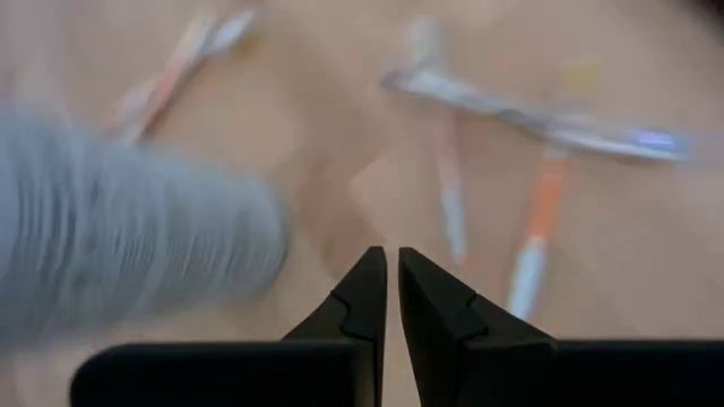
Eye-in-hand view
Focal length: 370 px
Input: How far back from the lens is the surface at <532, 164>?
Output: 9.4 in
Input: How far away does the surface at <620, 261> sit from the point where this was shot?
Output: 8.6 in
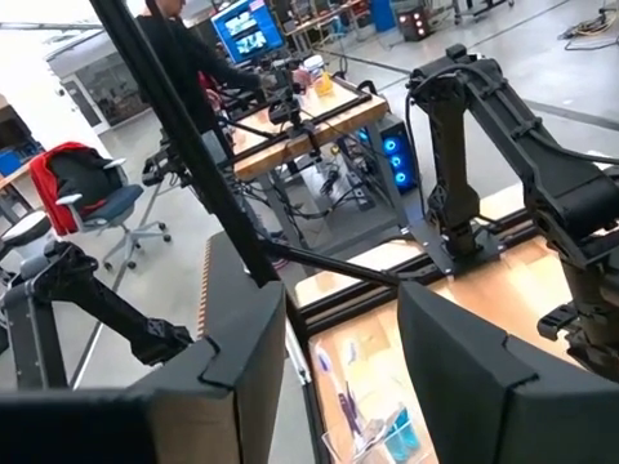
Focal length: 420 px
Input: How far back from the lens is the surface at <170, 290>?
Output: 118.9 in
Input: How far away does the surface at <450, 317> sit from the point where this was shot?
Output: 3.3 in
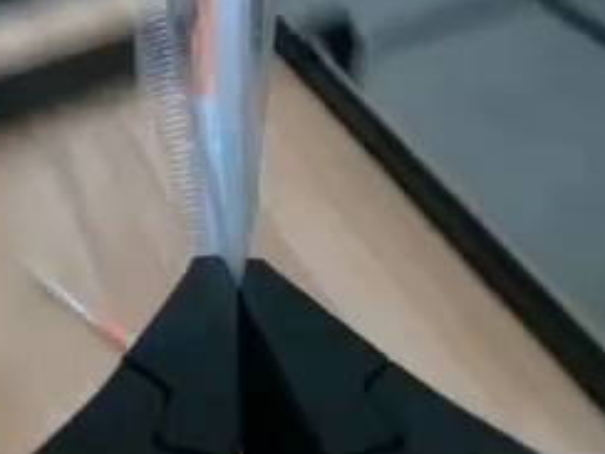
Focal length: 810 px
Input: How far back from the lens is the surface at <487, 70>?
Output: 83.4 in
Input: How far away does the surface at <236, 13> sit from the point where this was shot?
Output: 3.9 in
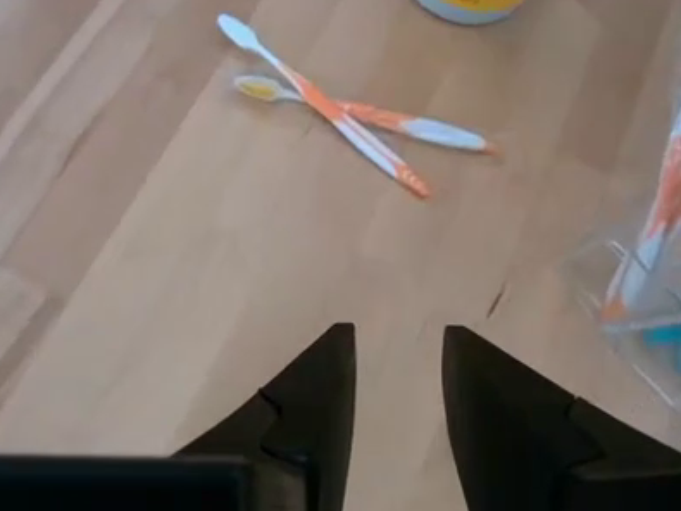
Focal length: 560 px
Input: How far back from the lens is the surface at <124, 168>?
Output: 14.0 in
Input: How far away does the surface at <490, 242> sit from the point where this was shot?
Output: 14.9 in
